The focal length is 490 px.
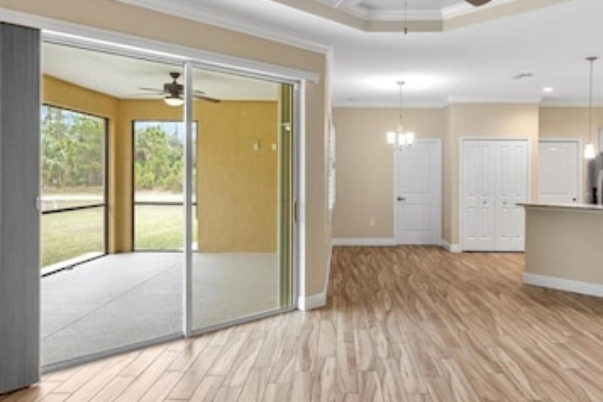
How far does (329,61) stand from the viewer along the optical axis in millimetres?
5287

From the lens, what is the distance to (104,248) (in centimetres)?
498

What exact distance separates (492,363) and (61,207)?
3.42 m

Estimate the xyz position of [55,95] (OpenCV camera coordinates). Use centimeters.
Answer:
(-185, -80, 388)

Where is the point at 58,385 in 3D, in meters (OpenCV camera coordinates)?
(-1.56, 1.19, 3.42)

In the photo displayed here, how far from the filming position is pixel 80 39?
353cm

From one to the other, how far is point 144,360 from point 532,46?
4.71 m

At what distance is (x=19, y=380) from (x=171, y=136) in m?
2.07

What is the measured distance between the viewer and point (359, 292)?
5700 mm

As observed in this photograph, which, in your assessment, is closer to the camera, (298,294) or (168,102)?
(168,102)

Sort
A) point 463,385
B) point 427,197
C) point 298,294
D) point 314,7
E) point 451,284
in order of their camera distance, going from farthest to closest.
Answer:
point 427,197, point 451,284, point 298,294, point 314,7, point 463,385

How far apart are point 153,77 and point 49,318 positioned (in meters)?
2.34

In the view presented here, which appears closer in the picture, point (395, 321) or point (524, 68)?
point (395, 321)

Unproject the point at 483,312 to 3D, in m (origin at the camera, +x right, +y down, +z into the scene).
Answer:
(1.82, 1.10, 4.78)

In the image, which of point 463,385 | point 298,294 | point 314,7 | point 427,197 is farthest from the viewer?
point 427,197

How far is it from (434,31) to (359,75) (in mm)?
2120

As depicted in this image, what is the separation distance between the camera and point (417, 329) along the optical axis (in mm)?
4293

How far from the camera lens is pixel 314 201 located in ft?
16.6

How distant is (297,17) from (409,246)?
5784 mm

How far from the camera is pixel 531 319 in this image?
4.52 metres

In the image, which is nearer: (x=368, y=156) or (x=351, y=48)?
(x=351, y=48)

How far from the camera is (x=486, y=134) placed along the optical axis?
840cm

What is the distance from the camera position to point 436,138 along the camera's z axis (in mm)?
9145
